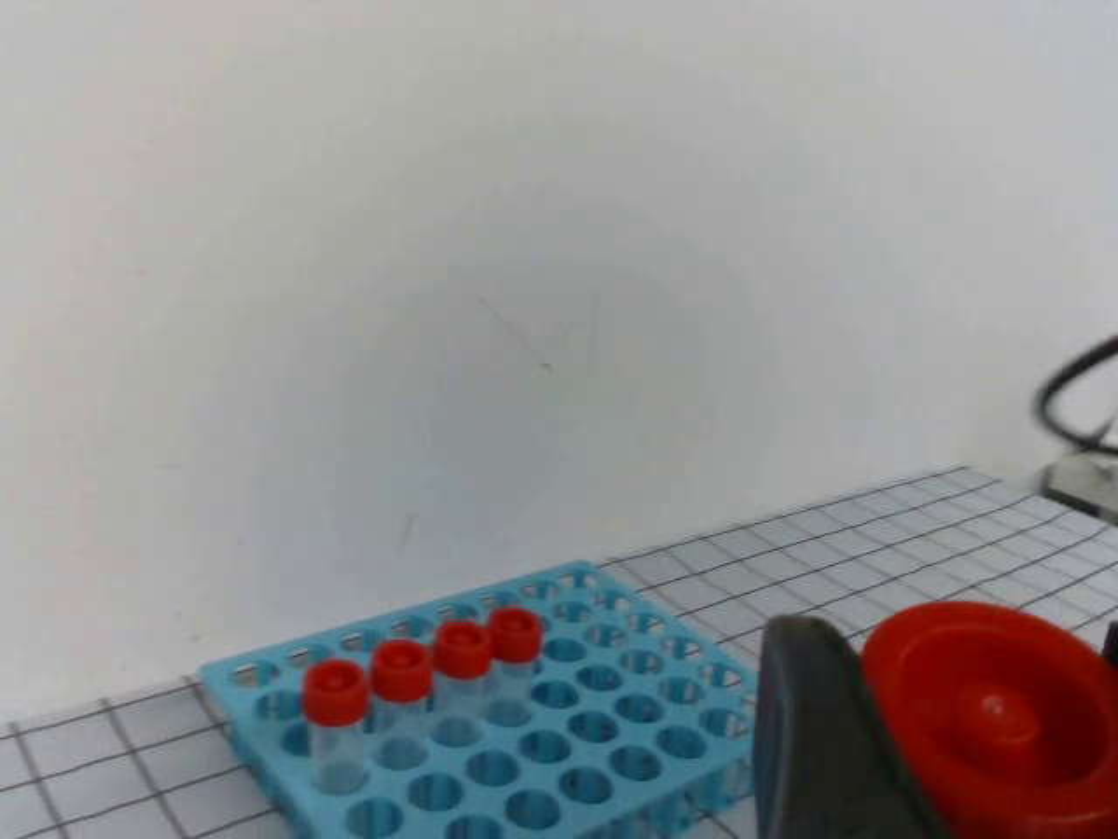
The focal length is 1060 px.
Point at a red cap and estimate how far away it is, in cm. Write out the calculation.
Pixel: (336, 686)
Edges: (335, 659), (335, 726)
Span in the image = 726 − 659 = 67 px
True span ≈ 3.2 cm
Distance from the camera = focal length × true span ÷ span in the image = 1060 × 3.2 ÷ 67 = 50.6 cm
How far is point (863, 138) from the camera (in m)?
0.843
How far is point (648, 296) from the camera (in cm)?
77.4
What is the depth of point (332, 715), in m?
0.501
